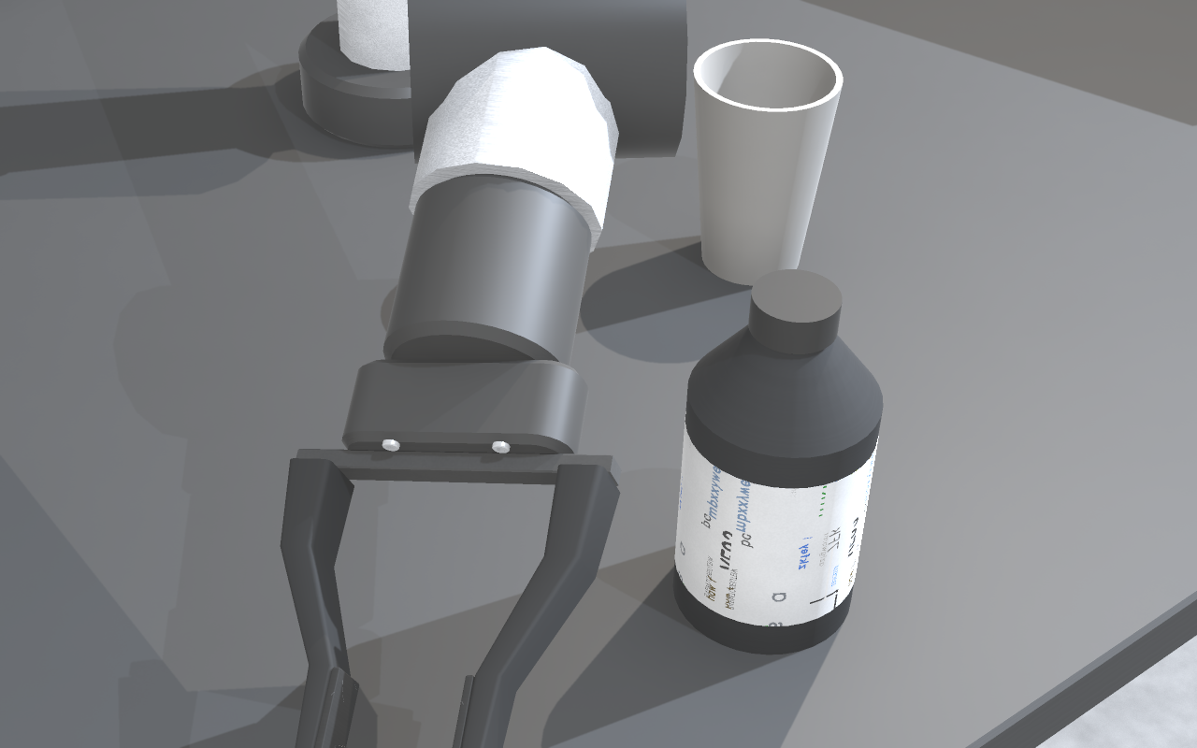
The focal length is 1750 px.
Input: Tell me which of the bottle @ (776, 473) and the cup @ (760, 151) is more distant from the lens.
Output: The cup
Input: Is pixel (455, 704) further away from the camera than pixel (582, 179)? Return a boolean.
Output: True
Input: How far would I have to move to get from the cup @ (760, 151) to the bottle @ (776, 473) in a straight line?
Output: About 22.3 centimetres
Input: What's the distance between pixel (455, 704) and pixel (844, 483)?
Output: About 15.7 centimetres
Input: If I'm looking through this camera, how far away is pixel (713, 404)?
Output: About 59.0 centimetres
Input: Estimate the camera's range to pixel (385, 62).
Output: About 89.5 centimetres
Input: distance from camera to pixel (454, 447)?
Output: About 50.3 centimetres
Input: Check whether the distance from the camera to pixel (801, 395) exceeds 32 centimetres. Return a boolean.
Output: True
